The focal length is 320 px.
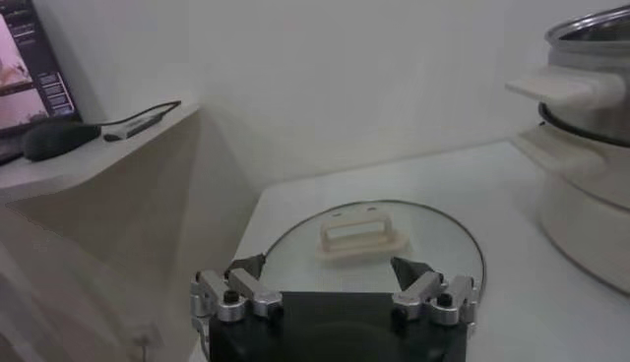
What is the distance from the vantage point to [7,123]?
23.01 inches

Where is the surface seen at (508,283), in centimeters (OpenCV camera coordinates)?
(19.8, 10.5, 33.1)

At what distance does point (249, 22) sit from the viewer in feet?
1.784

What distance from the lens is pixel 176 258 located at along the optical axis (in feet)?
2.548

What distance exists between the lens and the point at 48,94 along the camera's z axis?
579 millimetres

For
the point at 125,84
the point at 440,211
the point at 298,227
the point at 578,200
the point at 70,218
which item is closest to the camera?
the point at 578,200

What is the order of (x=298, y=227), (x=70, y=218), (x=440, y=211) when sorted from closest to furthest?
(x=440, y=211) → (x=298, y=227) → (x=70, y=218)

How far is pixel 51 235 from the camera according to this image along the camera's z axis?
0.759 m

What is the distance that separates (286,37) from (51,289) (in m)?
0.887

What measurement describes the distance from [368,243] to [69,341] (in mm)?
1041

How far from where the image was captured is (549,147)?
28.8 cm

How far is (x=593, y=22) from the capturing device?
1.092ft

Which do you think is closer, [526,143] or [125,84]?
[526,143]

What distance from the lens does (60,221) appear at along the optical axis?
741mm

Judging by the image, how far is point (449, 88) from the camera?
0.575 m

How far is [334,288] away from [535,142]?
10.16 inches

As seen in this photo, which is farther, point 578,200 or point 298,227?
point 298,227

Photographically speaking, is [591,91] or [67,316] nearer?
[591,91]

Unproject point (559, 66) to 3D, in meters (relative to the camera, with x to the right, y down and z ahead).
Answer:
(0.210, -0.100, 0.277)

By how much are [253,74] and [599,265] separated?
54.5cm

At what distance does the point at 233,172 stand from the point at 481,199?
0.463 m

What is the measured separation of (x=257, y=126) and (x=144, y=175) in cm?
27.3

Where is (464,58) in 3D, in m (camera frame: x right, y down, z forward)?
(0.253, -0.212, 0.552)
